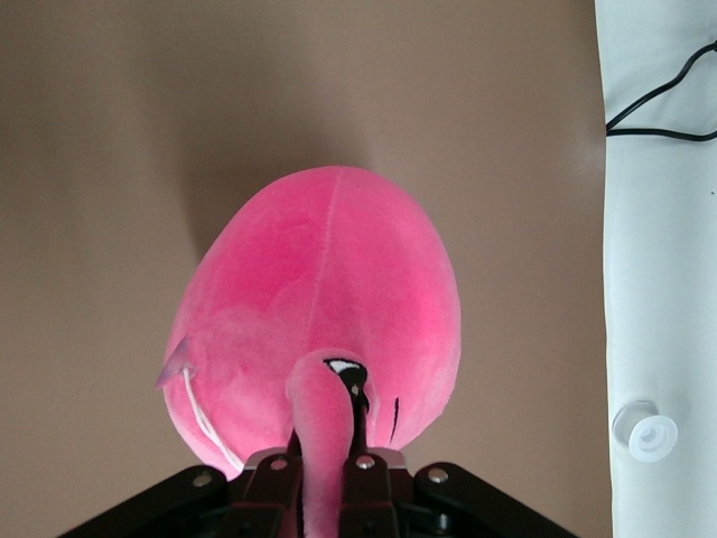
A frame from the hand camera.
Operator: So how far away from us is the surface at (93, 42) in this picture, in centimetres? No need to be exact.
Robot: approx. 35 centimetres
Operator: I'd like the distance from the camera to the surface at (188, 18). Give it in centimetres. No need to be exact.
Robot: approx. 36 centimetres
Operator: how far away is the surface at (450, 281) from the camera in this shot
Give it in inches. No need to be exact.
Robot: approx. 9 inches
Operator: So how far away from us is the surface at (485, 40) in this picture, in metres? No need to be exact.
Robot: approx. 0.39 metres
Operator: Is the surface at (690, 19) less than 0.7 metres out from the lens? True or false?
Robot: true
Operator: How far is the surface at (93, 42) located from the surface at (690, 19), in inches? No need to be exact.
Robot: approx. 22 inches
